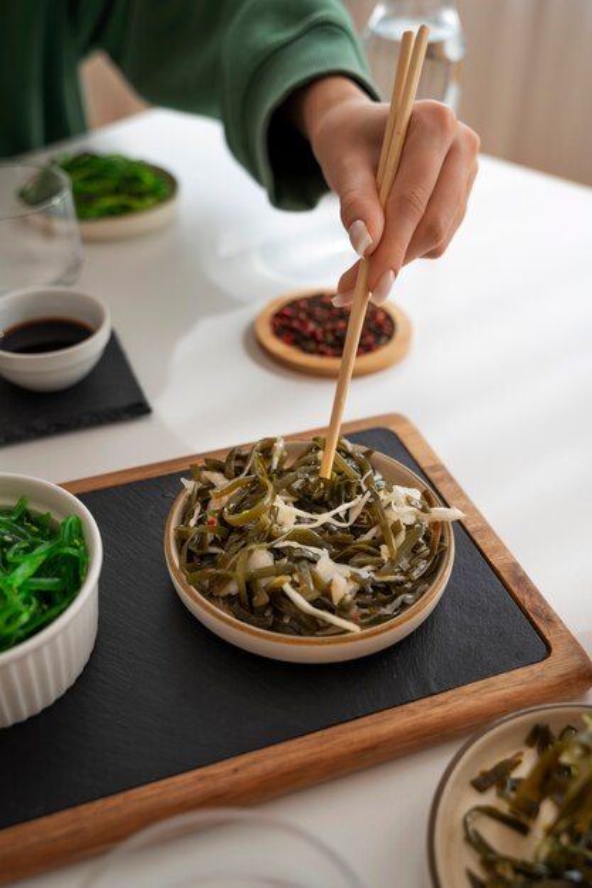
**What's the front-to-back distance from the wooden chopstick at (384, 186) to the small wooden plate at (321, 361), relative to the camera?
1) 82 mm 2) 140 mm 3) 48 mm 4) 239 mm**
2

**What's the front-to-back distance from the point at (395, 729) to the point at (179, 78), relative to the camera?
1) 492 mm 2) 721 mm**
1

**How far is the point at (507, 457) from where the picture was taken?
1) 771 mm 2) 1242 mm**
1

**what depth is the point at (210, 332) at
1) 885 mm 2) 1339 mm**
1

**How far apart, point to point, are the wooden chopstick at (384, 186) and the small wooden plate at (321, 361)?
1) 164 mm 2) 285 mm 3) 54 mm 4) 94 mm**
1

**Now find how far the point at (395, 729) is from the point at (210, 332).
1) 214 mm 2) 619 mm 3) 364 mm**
3

